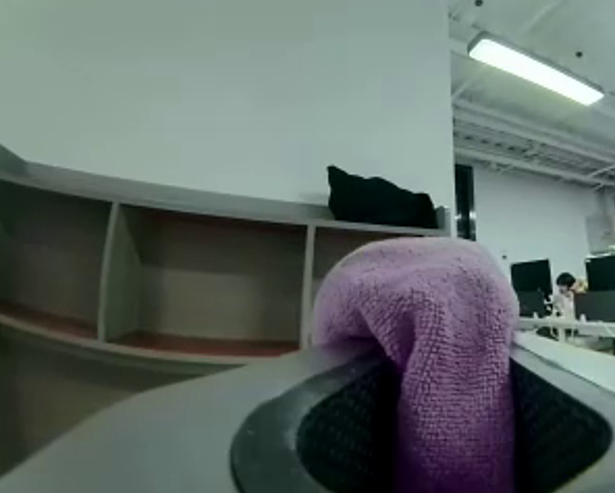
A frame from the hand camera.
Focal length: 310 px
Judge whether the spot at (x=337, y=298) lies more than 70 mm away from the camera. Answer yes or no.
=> Yes
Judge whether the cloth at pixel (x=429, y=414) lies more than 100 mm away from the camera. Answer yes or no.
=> No
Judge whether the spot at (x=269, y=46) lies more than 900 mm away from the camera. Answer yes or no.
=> No
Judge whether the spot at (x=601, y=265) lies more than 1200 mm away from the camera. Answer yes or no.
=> Yes
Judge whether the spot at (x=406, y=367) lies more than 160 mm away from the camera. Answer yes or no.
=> No
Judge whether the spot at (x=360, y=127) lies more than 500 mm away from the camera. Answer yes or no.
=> Yes
